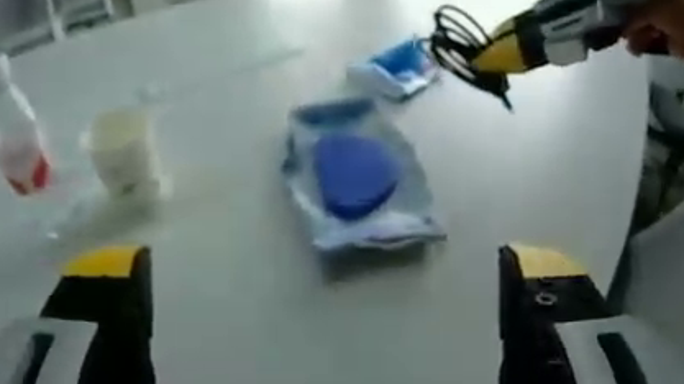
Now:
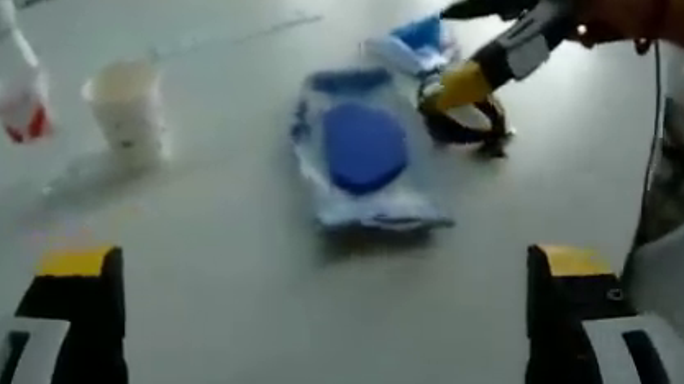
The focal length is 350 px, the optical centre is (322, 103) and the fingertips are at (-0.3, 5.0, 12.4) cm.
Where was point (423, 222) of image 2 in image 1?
[416, 239]
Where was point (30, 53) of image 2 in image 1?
[27, 106]
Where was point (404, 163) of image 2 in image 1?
[393, 185]
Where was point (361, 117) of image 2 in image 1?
[349, 145]
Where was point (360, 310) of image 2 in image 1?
[360, 327]
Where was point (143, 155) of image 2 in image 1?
[143, 197]
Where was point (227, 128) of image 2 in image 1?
[221, 167]
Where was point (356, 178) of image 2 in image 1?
[349, 203]
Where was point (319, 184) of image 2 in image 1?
[312, 213]
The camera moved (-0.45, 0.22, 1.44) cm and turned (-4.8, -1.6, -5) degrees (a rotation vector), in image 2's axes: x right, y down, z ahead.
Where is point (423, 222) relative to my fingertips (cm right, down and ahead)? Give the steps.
Match in image 1: (416, 239)
Lens distortion: too large to triangulate
Depth ≈ 23.3 cm
Right of the camera ≈ 7.3 cm
Down from the camera ≈ 8.5 cm
Offset = (right, down, depth) - fingertips = (7.3, 8.5, 23.3) - (-0.3, 5.0, 12.4) = (7.6, 3.5, 10.9) cm
Would the fingertips close on that exact spot? no
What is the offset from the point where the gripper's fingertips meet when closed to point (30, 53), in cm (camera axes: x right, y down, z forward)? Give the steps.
Match in image 1: (27, 106)
Lens distortion: too large to triangulate
Depth ≈ 20.2 cm
Right of the camera ≈ -23.1 cm
Down from the camera ≈ -3.9 cm
Offset = (right, down, depth) - fingertips = (-23.1, -3.9, 20.2) - (-0.3, 5.0, 12.4) = (-22.8, -8.9, 7.8) cm
Would the fingertips close on that exact spot? no
